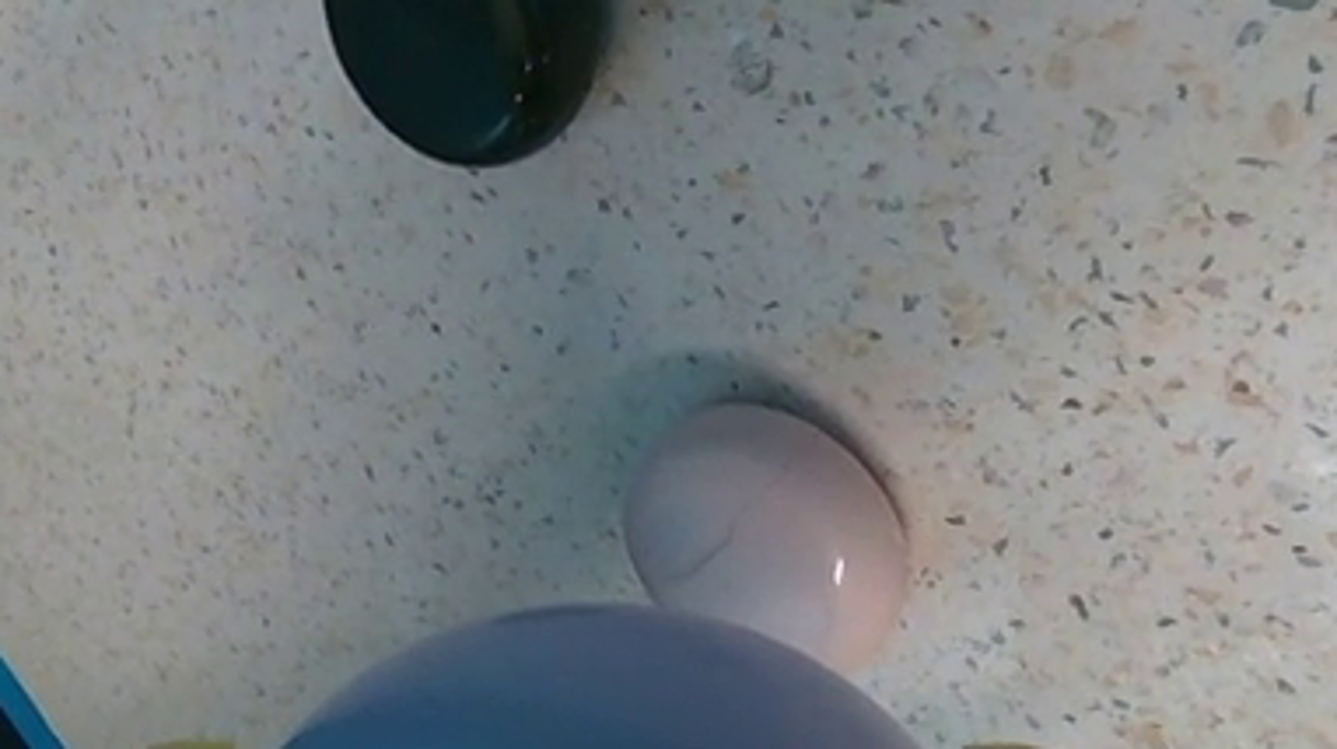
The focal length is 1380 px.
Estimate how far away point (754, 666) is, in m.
0.081
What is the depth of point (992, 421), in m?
0.201
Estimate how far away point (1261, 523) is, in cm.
18.2
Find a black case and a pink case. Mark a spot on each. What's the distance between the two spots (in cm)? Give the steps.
Black case: at (463, 5), depth: about 20.2 cm
Pink case: at (768, 530), depth: about 21.3 cm
Offset in the image plane: about 9.1 cm
Depth offset = 21.3 - 20.2 = 1.1 cm
Straight-line distance = sqrt(offset in the image plane^2 + depth offset^2) = sqrt(9.1^2 + 1.1^2) = 9.2 cm
